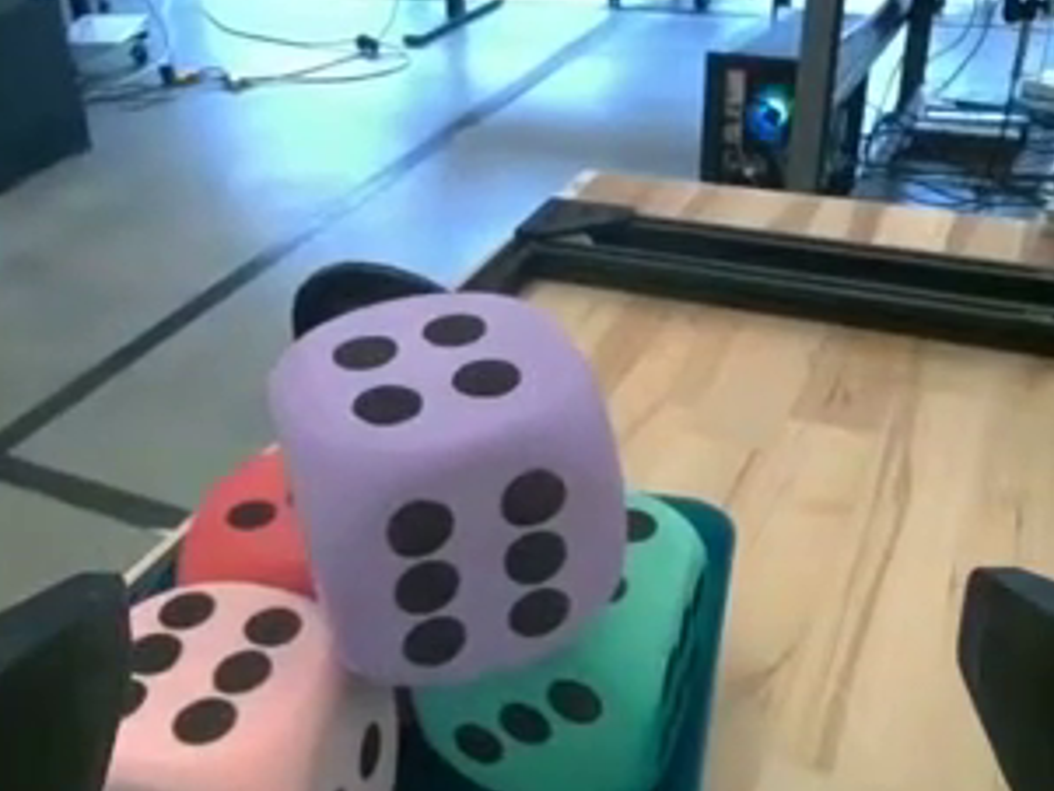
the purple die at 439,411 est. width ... 79 millimeters
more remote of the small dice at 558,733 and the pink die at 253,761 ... The small dice
